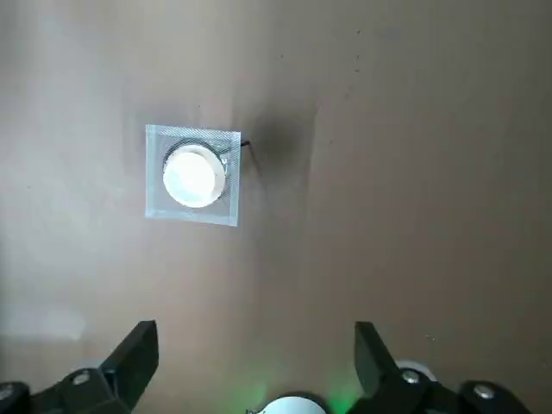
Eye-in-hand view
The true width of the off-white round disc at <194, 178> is 3 in.
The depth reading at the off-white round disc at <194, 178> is 17 in.
